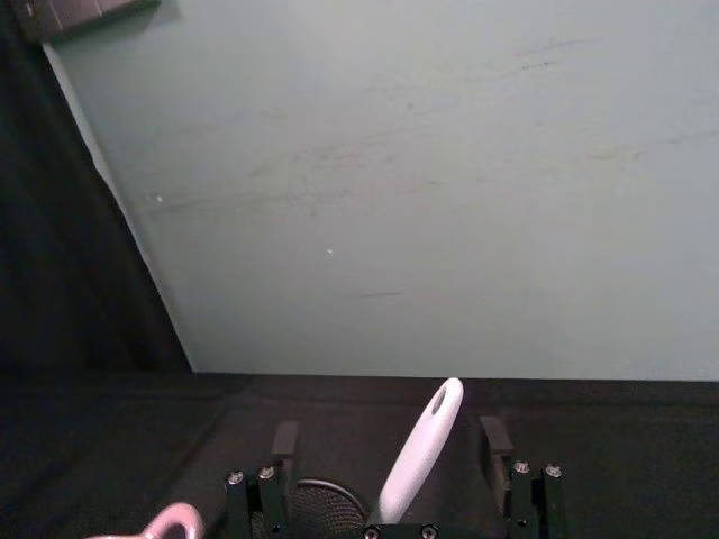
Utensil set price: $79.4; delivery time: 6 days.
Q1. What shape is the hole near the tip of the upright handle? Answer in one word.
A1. Oval

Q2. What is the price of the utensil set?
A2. The utensil set costs $79.4.

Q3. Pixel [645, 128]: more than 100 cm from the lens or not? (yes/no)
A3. no

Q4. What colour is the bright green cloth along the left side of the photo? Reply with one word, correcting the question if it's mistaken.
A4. Black

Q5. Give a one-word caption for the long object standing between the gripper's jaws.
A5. Handle

